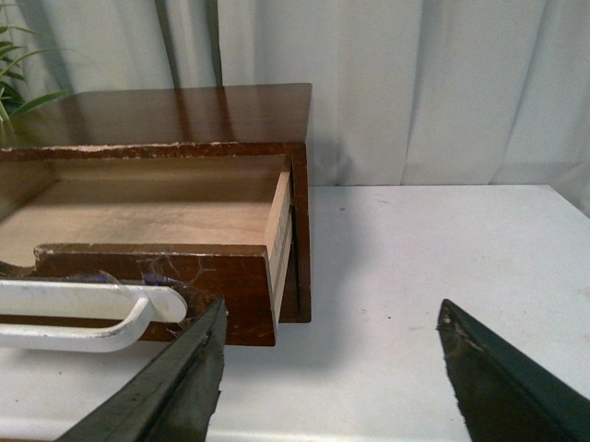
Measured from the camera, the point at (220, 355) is 9.5 cm away.
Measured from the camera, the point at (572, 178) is 64.5 cm away.
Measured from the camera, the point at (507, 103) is 57.9 cm away.
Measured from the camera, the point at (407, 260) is 51.1 cm away.
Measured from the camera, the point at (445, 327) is 9.4 cm away.
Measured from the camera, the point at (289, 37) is 55.2 cm away.
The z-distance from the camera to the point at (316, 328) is 41.1 cm.
